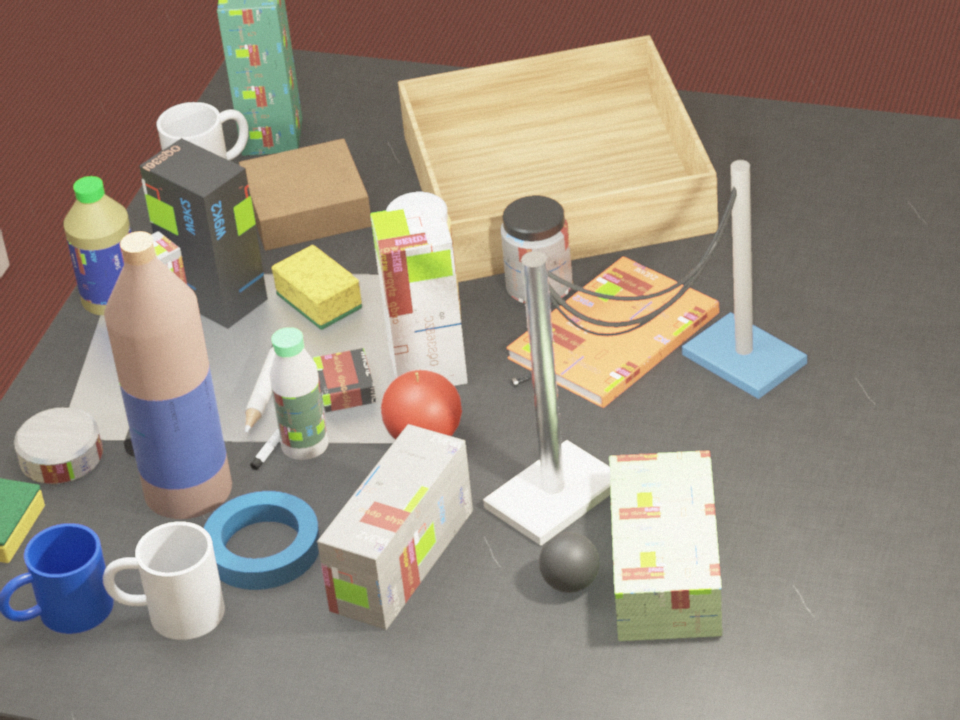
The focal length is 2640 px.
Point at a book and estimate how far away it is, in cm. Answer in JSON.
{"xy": [625, 354], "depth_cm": 271.4}
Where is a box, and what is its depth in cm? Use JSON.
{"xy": [419, 291], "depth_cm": 263.4}
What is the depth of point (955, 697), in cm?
234.1
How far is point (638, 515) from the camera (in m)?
2.460
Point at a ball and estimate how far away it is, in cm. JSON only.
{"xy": [568, 562], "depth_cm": 244.1}
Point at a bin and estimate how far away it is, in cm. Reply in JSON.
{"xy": [561, 148], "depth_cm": 302.0}
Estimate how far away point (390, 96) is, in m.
3.134
